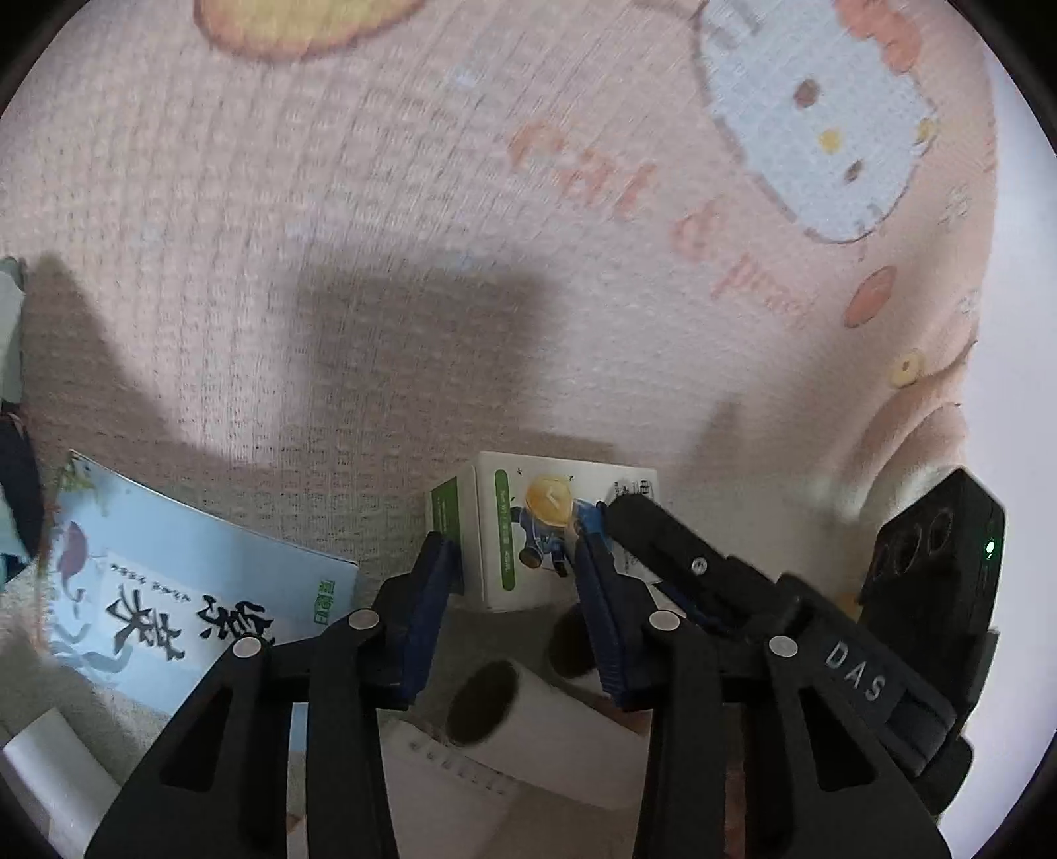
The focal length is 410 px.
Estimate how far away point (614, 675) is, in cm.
7.1
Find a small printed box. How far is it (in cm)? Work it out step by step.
Pixel: (508, 508)
Opposite edges: (531, 607), (546, 458)
Size in pixels = √((546 - 531)² + (607 - 458)²) = 150 px
Actual size ≈ 4.7 cm
Depth = focal length × actual size / size in pixels = 410 × 4.7 / 150 = 12.8 cm
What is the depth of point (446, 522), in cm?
13.1
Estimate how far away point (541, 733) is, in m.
0.13
